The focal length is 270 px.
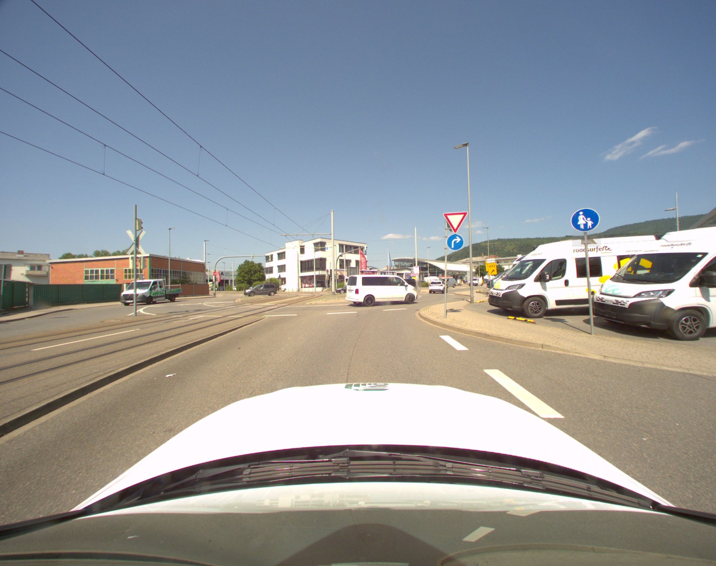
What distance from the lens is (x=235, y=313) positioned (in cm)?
1453

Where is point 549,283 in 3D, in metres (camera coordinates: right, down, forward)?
(6.34, 0.07, 9.09)

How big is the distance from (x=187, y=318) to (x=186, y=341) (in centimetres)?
649

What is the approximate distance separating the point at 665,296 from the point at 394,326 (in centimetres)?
675

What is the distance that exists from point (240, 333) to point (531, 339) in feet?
26.4

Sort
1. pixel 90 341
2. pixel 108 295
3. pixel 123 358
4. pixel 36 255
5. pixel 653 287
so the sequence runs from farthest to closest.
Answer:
pixel 36 255, pixel 108 295, pixel 90 341, pixel 653 287, pixel 123 358

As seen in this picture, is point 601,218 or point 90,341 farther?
point 90,341

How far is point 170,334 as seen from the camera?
8.05m

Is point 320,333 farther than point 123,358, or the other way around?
point 320,333

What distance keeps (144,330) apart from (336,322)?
255 inches

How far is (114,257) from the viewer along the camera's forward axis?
34754mm

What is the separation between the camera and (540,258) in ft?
31.3

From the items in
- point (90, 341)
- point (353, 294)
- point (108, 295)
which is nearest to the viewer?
point (90, 341)

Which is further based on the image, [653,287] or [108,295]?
[108,295]

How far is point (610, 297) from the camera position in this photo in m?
7.18

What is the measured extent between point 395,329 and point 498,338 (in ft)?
9.76

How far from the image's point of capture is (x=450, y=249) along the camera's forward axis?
31.8ft

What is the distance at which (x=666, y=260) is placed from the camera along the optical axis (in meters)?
7.90

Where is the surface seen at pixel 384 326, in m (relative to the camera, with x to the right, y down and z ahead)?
(0.73, 1.52, 9.20)

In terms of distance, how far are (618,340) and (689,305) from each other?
1.74 m

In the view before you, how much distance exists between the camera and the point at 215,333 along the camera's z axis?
8109mm

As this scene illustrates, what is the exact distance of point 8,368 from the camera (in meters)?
4.86

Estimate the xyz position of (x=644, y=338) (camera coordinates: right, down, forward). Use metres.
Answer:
(6.82, 1.36, 6.49)
